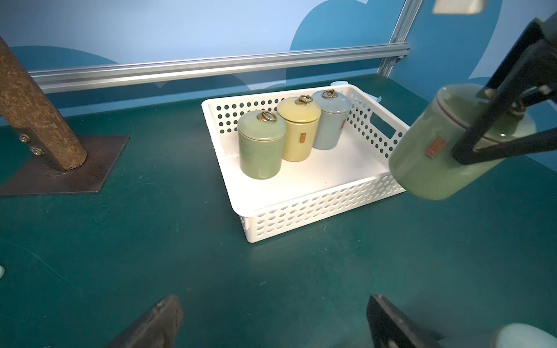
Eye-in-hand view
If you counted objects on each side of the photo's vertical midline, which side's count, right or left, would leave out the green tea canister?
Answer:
left
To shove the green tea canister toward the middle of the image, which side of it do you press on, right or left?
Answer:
right
